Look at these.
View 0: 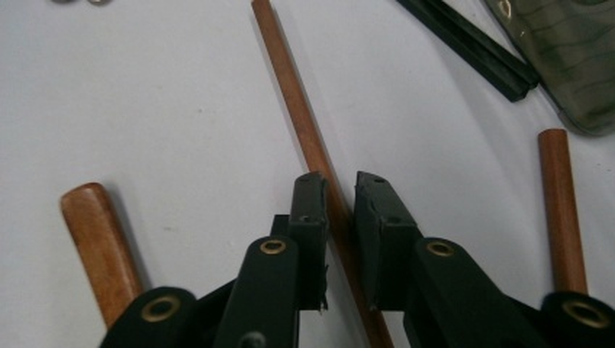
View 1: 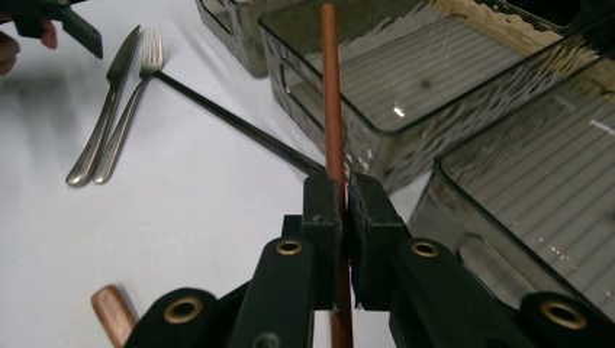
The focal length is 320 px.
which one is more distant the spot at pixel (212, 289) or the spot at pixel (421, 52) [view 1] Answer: The spot at pixel (421, 52).
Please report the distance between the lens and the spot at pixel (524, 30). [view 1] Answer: 31.8 cm.
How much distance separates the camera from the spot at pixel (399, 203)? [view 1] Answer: 22.9 cm.
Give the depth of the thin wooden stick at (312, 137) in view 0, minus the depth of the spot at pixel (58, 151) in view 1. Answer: -15.8 cm.
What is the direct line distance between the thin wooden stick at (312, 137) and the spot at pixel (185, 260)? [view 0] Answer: 6.4 cm.
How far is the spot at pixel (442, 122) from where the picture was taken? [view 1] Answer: 19.1 cm.
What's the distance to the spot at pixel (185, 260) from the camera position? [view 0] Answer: 11.0 cm.
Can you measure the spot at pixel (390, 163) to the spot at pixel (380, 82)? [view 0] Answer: 3.5 cm.
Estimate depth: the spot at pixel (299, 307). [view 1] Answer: 5.2 cm.
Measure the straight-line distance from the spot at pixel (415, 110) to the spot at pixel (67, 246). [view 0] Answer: 13.9 cm.
